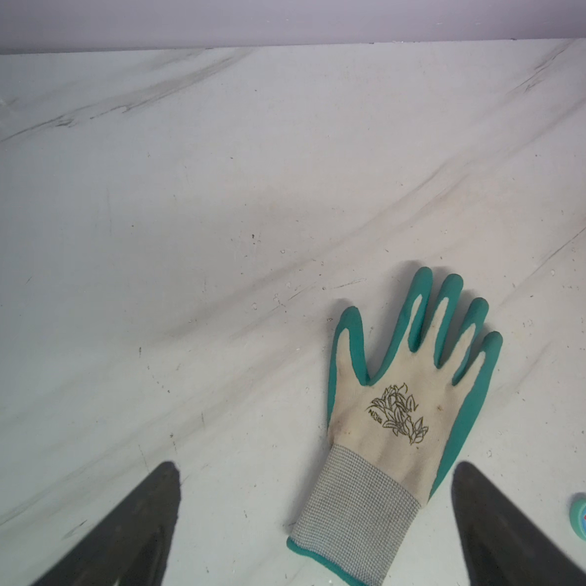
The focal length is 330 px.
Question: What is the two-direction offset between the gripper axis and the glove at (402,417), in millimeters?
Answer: It's 62 mm right and 106 mm down.

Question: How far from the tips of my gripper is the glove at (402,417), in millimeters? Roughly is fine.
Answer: The glove at (402,417) is 175 mm away.

